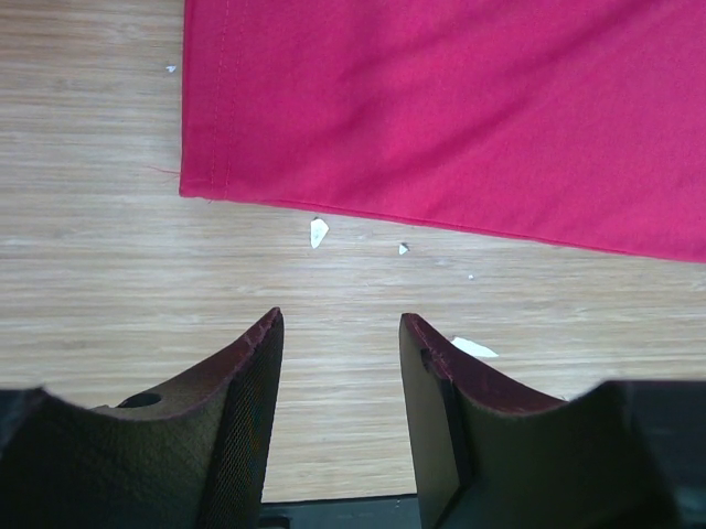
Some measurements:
Query: At what distance from the camera does the point at column 512, row 191 appear?
1: 0.221 m 2: 0.126 m
Result: 1
Query: Estimate depth: the point at column 617, row 35.
1: 0.383 m 2: 0.193 m
Result: 2
Query: Tell me the distance from the viewpoint to the point at column 498, row 482.
1: 0.060 m 2: 0.030 m 3: 0.015 m 4: 0.120 m
Result: 1
Query: Which of these is closer to the viewer: the point at column 89, row 393 or the point at column 87, row 105?
1: the point at column 87, row 105 2: the point at column 89, row 393
Result: 1
Query: Could you estimate how far the point at column 125, row 222 is from the camera?
1: 0.211 m 2: 0.131 m
Result: 1
Query: Give me the range from the camera to the point at column 214, row 424.
1: 0.072 m 2: 0.119 m
Result: 1
